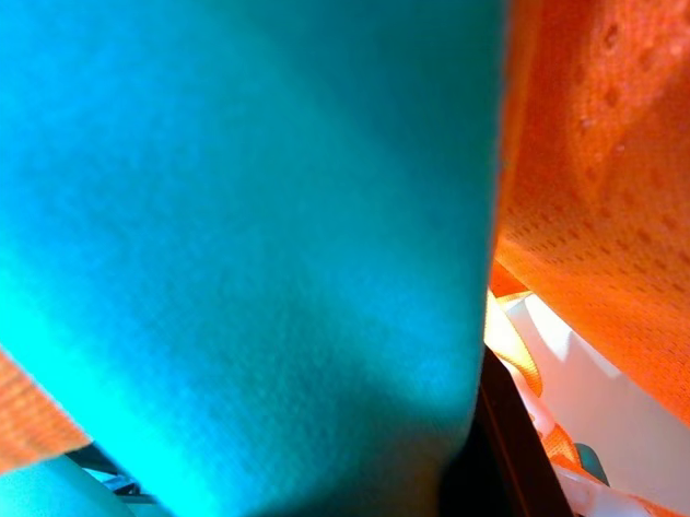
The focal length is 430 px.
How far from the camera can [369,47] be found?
0.043 metres

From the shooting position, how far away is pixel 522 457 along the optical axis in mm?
62

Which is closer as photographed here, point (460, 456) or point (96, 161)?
point (96, 161)

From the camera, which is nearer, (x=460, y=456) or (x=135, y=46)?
(x=135, y=46)

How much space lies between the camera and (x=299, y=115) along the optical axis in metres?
0.042

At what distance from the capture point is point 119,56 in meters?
0.029

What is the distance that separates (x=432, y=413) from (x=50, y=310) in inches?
1.86

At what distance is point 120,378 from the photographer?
40mm

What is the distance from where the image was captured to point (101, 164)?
0.102ft

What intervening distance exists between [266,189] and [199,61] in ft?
0.043

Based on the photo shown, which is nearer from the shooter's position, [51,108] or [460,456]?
[51,108]

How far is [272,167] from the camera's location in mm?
43

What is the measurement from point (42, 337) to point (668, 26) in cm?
7.1

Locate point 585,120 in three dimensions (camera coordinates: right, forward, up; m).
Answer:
(0.037, 0.066, 0.021)

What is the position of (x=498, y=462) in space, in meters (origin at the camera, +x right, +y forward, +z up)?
(0.021, 0.060, -0.029)

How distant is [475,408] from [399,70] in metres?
0.048

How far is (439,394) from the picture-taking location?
60 mm

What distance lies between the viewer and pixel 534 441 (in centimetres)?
6.5

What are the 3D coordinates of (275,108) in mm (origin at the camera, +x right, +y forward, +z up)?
(-7, 40, 14)
